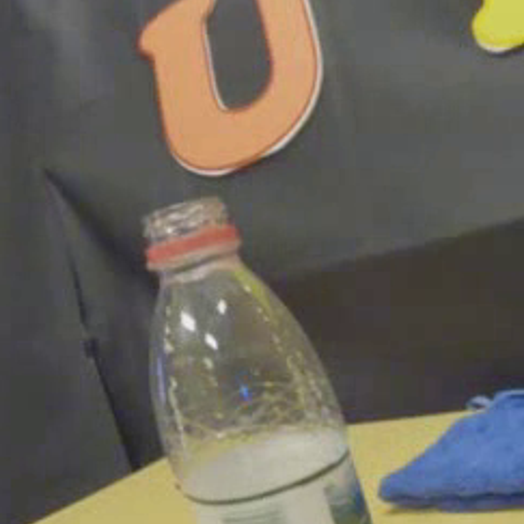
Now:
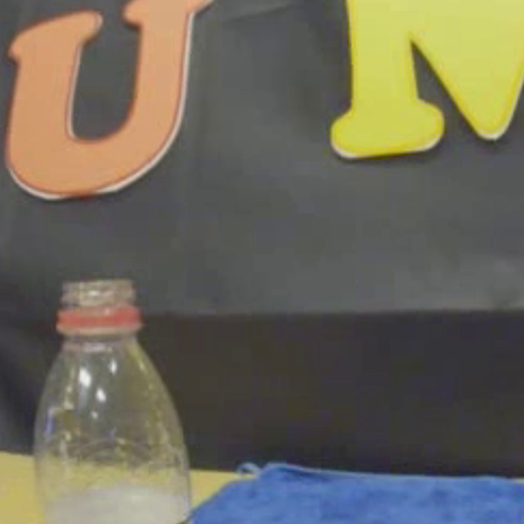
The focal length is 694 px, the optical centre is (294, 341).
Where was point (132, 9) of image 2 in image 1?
out of view
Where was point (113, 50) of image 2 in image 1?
[235, 17]
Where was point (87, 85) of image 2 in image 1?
[222, 56]
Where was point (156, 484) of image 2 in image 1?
[298, 424]
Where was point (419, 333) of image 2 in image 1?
out of view
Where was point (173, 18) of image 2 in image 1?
out of view
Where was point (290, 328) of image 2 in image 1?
[497, 246]
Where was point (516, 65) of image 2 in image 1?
out of view
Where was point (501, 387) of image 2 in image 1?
out of view
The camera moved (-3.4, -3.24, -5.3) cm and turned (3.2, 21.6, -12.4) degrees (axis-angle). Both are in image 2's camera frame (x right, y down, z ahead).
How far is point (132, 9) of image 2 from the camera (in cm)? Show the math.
Match in image 1: out of view, so can't triangulate
Depth by eye ≈ 80.1 cm
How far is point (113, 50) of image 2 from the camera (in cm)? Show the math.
Match in image 1: (235, 17)
Lens distortion: too large to triangulate
Depth by eye ≈ 80.6 cm
